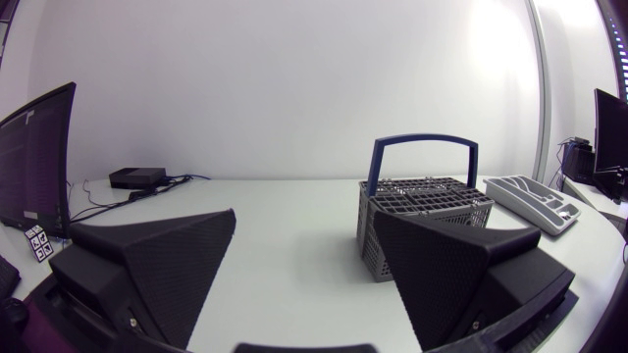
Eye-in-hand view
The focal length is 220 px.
For this image, determine the depth of pixel (287, 51). Answer: 70.9 cm
Find the distance between pixel (301, 38) and the camera. Answer: 70.0 cm
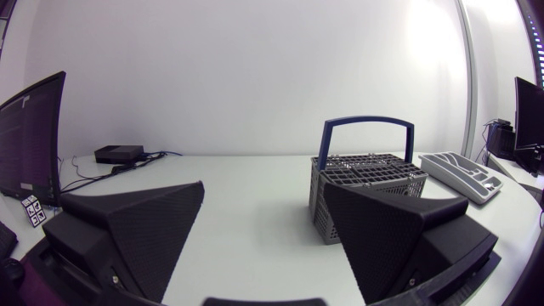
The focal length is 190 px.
For this image, determine the depth of pixel (306, 266). Answer: 24.5 cm
Find the distance between pixel (310, 146) and the camera. Answer: 81.3 cm
